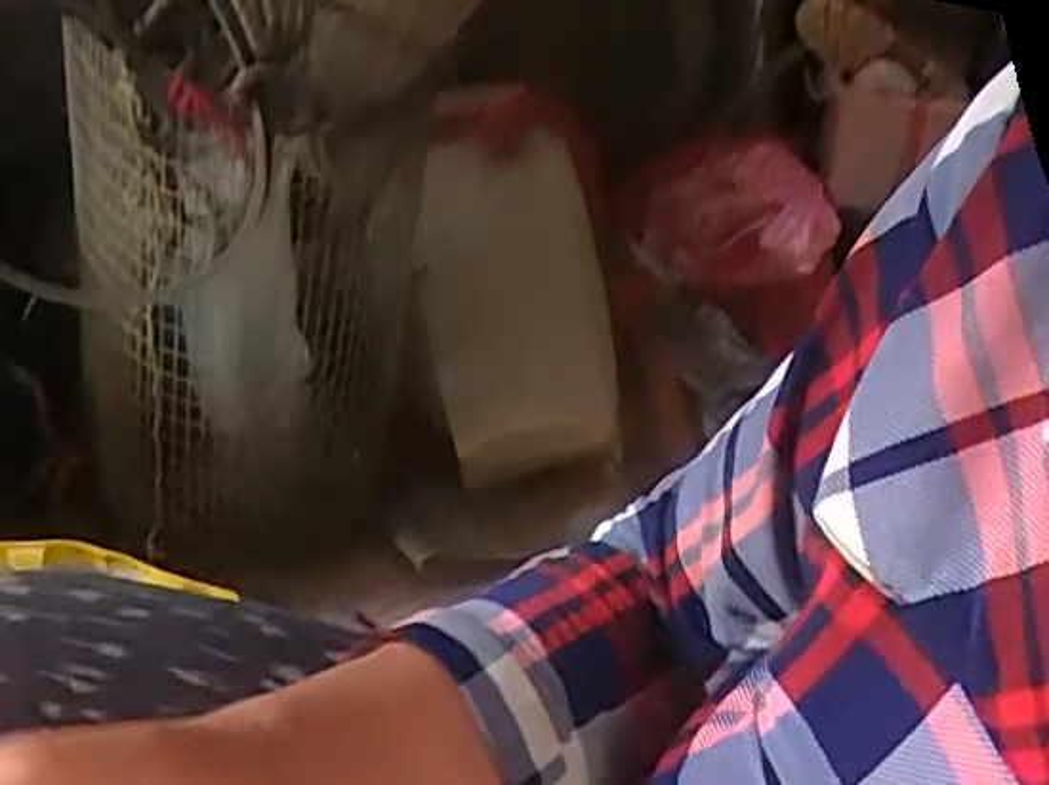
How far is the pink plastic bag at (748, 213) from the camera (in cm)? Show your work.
Edge pixels: (631, 222), (840, 222)
Real size ≈ 27.5 cm
Size in the image = 840 - 631 = 209 px
Focal length ≈ 1080 px
Depth = focal length * real size / size in the image = 1080 * 27.5 / 209 = 142.1 cm
